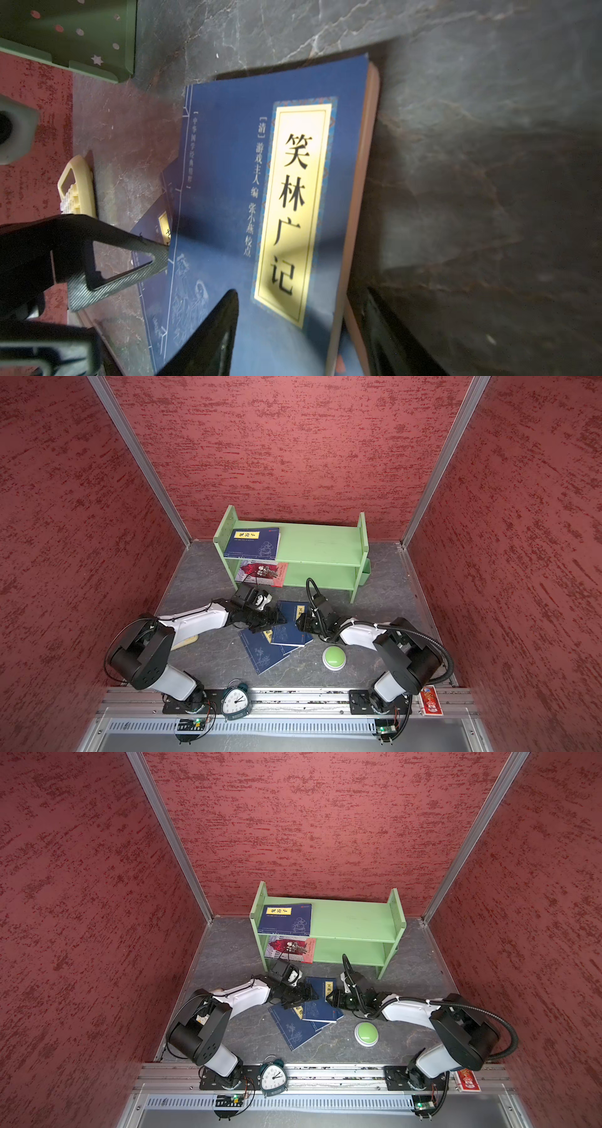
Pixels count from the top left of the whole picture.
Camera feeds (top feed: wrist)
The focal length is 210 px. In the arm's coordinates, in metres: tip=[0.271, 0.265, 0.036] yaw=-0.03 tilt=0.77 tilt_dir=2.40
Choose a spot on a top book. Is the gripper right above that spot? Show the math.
Top book: pixel (228, 195)
Going straight down, the gripper lands at: (298, 303)
Offset right in the image ~ -0.053 m
Offset up in the image ~ 0.044 m
Image right, in the arm's axes = (cos(yaw), sin(yaw)) = (cos(-0.03), sin(-0.03)) = (1.000, -0.030)
Image up, in the arm's axes = (-sin(yaw), cos(yaw)) = (0.030, 1.000)
Move = offset right * image right + offset up * image up = -0.053 * (1.000, -0.030) + 0.044 * (0.030, 1.000) = (-0.052, 0.046) m
Goal = tip + move = (0.271, 0.265) + (-0.052, 0.046) = (0.219, 0.311) m
Distance to move = sqrt((-0.052)**2 + 0.046**2) = 0.069 m
Lined up (within 0.02 m)? 0.069 >= 0.02, so no
